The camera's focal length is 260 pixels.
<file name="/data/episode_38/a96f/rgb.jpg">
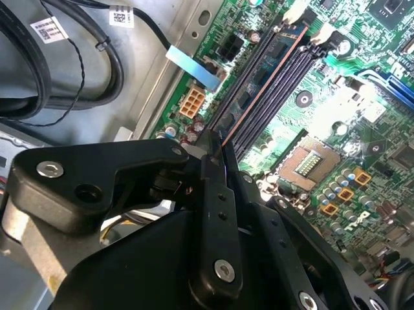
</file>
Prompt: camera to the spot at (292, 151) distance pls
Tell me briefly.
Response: The spot at (292, 151) is at a depth of 19.5 centimetres.

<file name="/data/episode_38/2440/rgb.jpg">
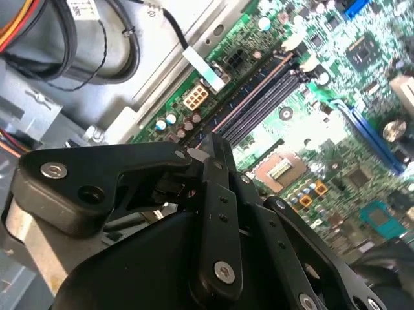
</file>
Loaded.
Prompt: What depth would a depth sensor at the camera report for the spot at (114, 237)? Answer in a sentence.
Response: The distance between the lens and the spot at (114, 237) is 27.7 centimetres.

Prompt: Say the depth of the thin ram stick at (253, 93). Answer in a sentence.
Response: The picture puts the thin ram stick at (253, 93) at a depth of 16.7 centimetres.

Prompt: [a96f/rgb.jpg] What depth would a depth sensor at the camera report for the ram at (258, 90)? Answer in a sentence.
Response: Measured from the camera, the ram at (258, 90) is 16.4 centimetres away.

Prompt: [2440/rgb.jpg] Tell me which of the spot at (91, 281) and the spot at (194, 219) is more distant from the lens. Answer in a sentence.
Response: Given the spot at (91, 281) and the spot at (194, 219), the farther one from the lens is the spot at (194, 219).

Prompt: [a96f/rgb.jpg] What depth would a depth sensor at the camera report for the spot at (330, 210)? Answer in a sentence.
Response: From the lens, the spot at (330, 210) is about 21.9 centimetres away.

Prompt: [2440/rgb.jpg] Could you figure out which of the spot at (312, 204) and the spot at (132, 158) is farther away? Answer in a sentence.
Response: Of the spot at (312, 204) and the spot at (132, 158), the more remote from the camera is the spot at (312, 204).

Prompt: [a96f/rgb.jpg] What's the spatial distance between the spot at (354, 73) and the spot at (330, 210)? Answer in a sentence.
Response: A straight line from the spot at (354, 73) to the spot at (330, 210) would be 11.5 centimetres long.

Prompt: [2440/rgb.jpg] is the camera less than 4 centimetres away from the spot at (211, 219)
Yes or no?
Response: No.

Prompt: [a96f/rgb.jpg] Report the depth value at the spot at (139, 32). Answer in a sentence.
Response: The estimated depth of the spot at (139, 32) from the camera is 16.6 centimetres.

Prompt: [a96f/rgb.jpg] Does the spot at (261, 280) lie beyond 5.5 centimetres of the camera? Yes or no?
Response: Yes.

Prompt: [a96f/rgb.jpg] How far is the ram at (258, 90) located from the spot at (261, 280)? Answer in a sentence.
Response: The Euclidean distance from the ram at (258, 90) to the spot at (261, 280) measures 12.0 centimetres.

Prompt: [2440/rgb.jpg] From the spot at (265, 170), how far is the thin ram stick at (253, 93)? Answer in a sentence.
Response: A straight line from the spot at (265, 170) to the thin ram stick at (253, 93) would be 9.2 centimetres long.

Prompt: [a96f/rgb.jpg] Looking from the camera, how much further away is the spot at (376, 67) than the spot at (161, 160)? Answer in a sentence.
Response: The spot at (376, 67) sits deeper in the scene than the spot at (161, 160), by 6.9 centimetres.

